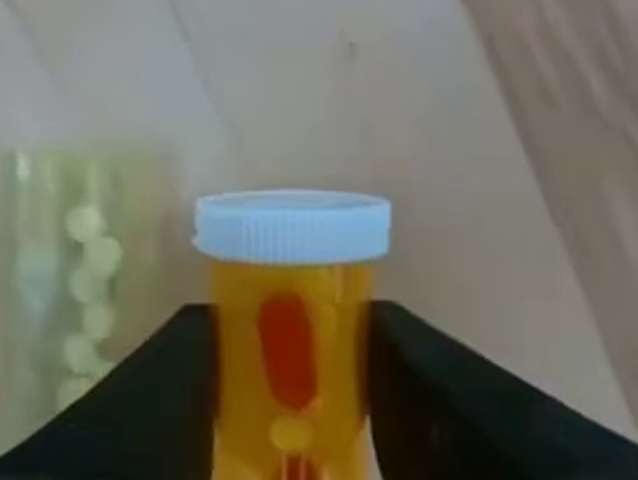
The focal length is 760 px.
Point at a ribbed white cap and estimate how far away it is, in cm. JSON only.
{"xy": [294, 224], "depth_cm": 9.6}
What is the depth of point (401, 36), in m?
0.123
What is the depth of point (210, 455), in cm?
9.2
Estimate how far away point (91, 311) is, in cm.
13.0
